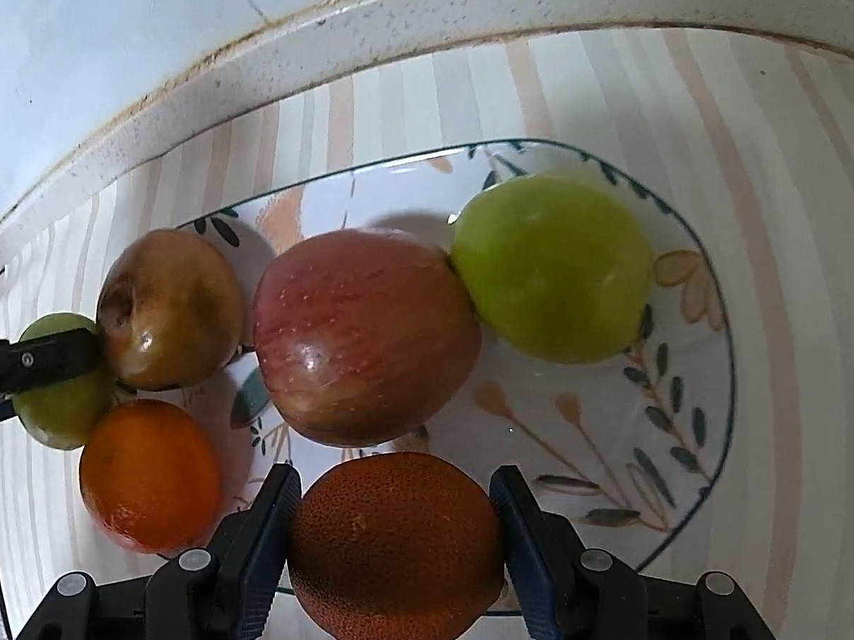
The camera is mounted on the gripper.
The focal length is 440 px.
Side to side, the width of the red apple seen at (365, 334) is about 2.4 inches.
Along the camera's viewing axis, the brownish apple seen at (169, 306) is 5.6 inches out.
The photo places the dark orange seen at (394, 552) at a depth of 3.3 inches.
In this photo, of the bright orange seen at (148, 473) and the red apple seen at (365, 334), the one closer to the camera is the red apple.
